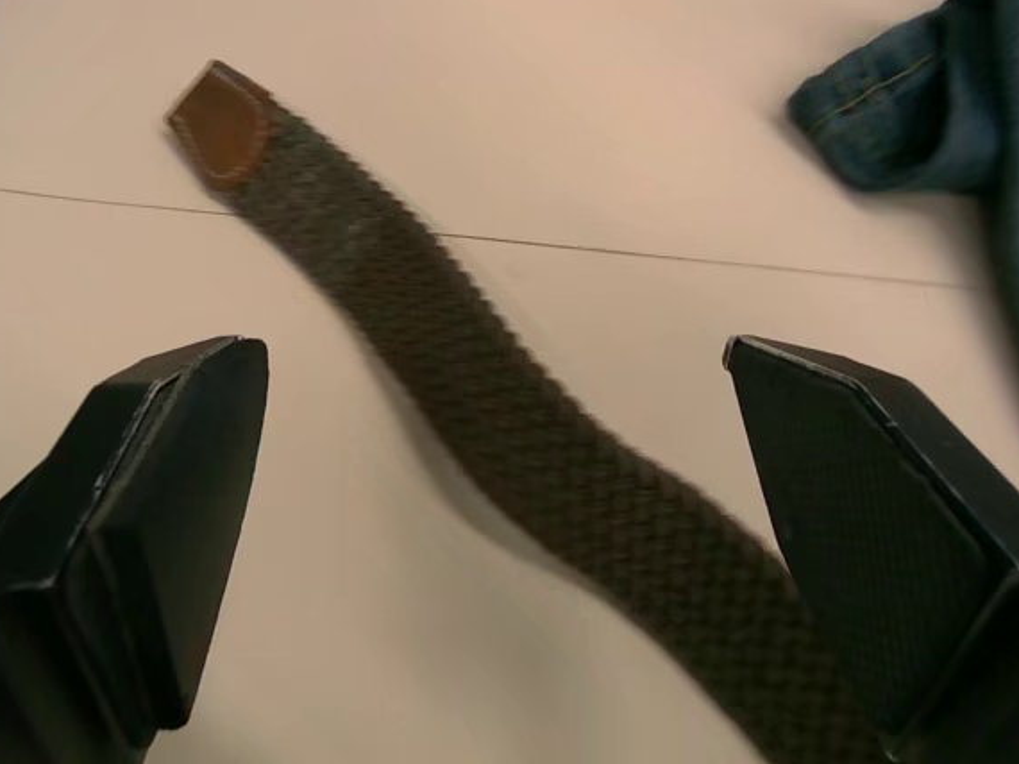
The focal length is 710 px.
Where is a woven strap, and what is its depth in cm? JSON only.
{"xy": [624, 521], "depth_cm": 15.3}
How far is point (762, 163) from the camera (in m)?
0.201
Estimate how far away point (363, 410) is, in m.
0.175
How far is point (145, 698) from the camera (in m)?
0.065
